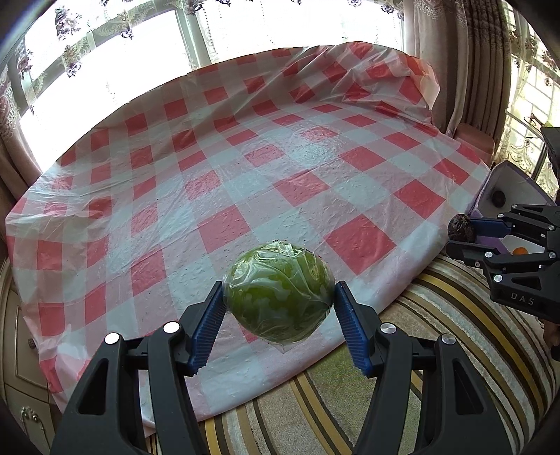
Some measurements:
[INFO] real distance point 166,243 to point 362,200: 25.5 centimeters
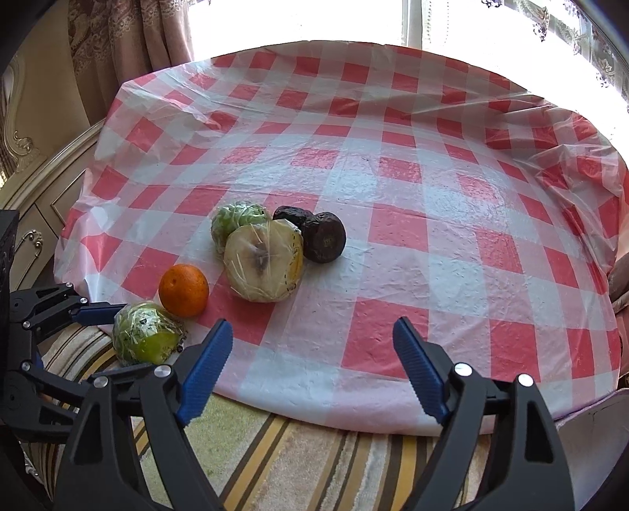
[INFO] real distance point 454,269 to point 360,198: 12.2 centimeters
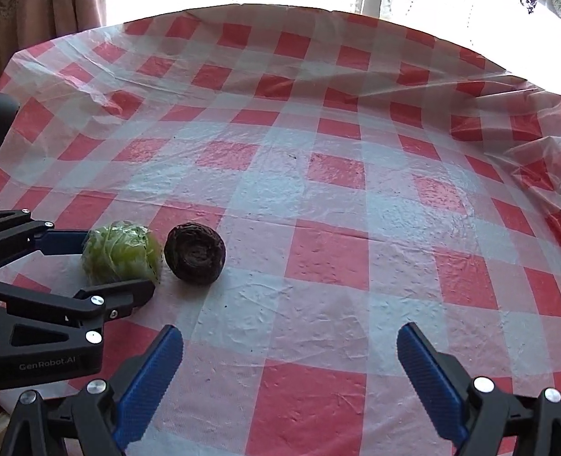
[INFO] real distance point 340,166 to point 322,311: 17.1 centimeters
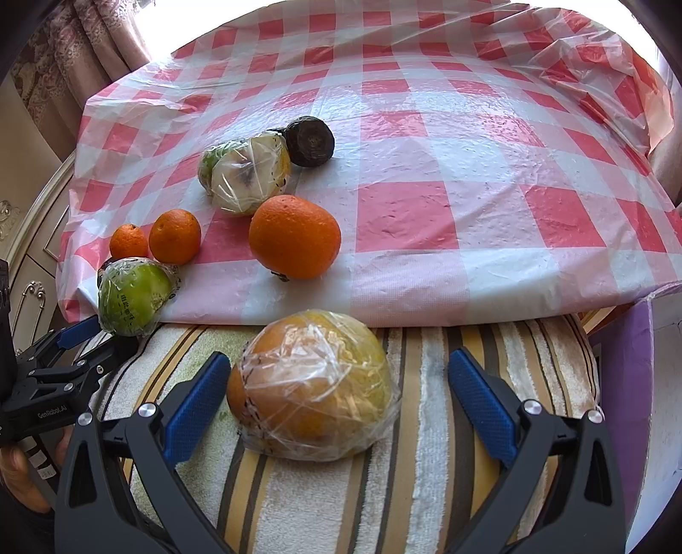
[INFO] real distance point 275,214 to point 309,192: 6.8 centimeters
